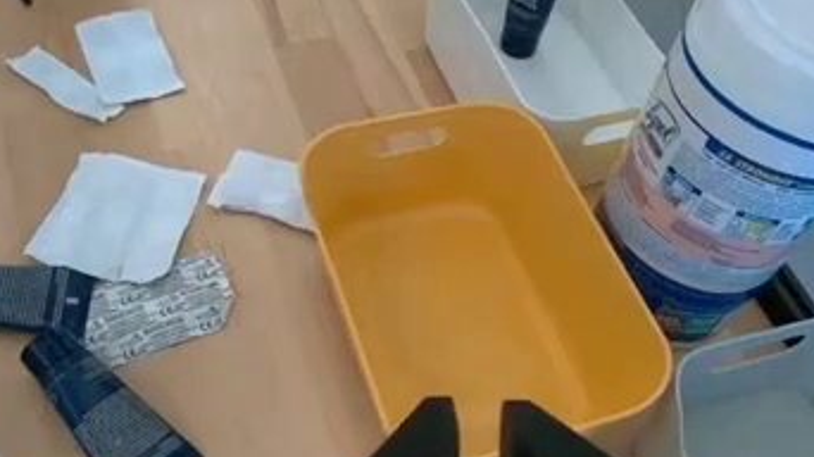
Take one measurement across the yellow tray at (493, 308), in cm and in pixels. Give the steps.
Real size ≈ 15.2 cm
Edge pixels: (352, 333), (608, 245)
Size in the image = √((608 − 352)² + (333 − 245)²) = 271 px
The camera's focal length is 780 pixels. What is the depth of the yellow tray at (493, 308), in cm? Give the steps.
Distance from the camera = focal length × real size ÷ size in the image = 780 × 15.2 ÷ 271 = 43.7 cm
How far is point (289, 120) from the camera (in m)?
0.53
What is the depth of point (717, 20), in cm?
32.1
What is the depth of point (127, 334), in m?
0.43
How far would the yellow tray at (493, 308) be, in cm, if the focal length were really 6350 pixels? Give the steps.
Distance from the camera = focal length × real size ÷ size in the image = 6350 × 15.2 ÷ 271 = 356.2 cm
